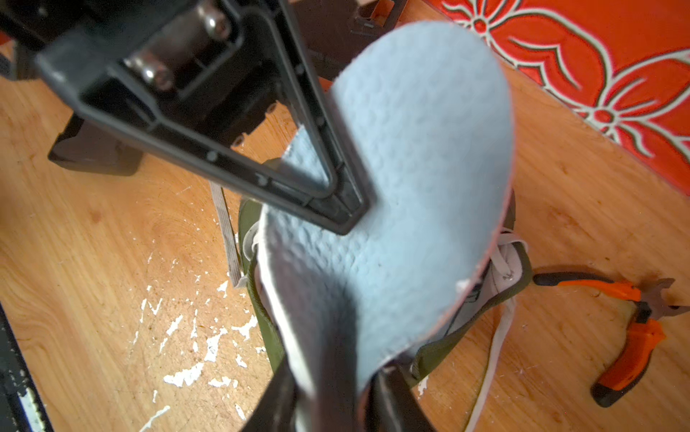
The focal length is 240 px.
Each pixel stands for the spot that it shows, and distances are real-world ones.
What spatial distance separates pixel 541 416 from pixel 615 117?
391 millimetres

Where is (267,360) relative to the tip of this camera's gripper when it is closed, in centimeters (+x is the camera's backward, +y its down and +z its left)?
(-16.0, 9.6, 7.4)

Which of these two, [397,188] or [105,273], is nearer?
[397,188]

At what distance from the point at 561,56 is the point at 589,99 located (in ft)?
0.241

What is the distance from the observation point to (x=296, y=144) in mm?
88

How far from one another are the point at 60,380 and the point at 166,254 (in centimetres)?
14.3

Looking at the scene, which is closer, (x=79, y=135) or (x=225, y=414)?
(x=225, y=414)

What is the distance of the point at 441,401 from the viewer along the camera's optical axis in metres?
0.247

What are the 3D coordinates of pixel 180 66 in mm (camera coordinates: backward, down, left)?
(-73, -40, 47)

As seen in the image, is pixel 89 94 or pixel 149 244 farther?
pixel 149 244

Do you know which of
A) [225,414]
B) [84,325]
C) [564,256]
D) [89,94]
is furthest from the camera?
[564,256]

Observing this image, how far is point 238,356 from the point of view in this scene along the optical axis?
25.5cm

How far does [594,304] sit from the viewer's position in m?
0.281

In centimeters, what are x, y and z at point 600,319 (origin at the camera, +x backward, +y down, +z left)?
(-27.6, 11.6, -30.0)

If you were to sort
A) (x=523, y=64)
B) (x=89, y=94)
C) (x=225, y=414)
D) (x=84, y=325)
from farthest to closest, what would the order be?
1. (x=523, y=64)
2. (x=84, y=325)
3. (x=225, y=414)
4. (x=89, y=94)

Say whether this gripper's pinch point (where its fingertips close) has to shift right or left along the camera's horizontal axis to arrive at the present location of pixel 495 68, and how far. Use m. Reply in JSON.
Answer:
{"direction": "right", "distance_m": 0.048}

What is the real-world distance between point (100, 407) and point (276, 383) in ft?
0.999

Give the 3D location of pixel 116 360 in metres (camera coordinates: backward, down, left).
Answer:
(-0.252, 0.145, 0.230)

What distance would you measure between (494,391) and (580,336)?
11.8 cm

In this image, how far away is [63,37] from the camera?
0.205 ft

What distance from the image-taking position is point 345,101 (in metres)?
0.089

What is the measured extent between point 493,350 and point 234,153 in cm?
31.7

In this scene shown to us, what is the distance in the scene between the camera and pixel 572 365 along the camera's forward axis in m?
0.261

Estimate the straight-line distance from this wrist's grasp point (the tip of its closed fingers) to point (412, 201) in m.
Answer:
0.060

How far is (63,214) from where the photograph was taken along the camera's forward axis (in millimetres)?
298

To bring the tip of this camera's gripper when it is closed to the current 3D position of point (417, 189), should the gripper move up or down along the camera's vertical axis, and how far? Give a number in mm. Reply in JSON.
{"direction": "up", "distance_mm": 57}

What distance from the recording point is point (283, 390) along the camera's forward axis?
6.9 centimetres
